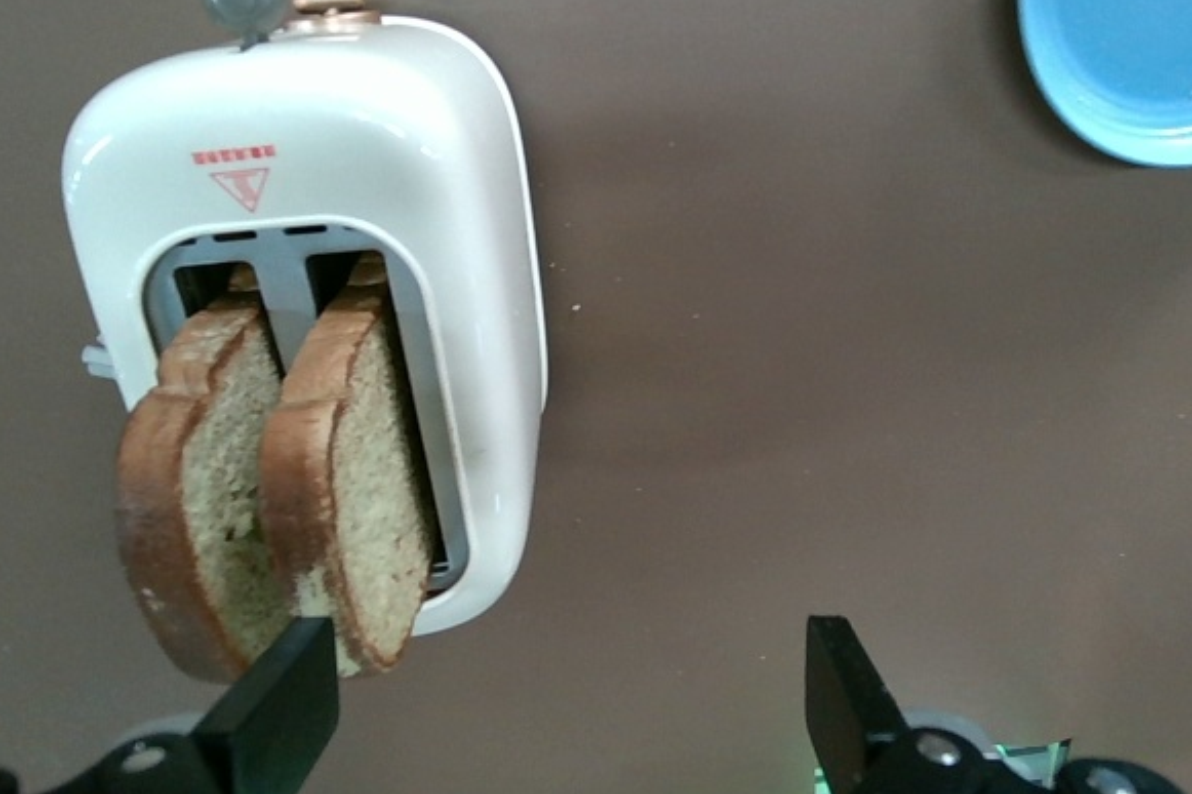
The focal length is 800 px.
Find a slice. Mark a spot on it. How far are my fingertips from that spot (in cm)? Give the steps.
Where the fingertips would meet: at (575, 629), depth ≈ 16.4 cm
Slice: at (345, 515), depth ≈ 22.1 cm
Forward = object depth - fingertip depth = 22.1 - 16.4 = 5.7 cm
Right of the fingertips ≈ -6.8 cm
Down from the fingertips ≈ -1.0 cm
Distance = √(forward² + right² + down²) = √(5.7² + (-6.8)² + (-1.0)²) = 8.9 cm
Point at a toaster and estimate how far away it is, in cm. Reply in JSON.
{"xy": [314, 144], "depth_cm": 23.0}
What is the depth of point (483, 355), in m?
0.267
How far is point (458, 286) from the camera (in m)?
0.255
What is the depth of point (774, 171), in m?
0.409
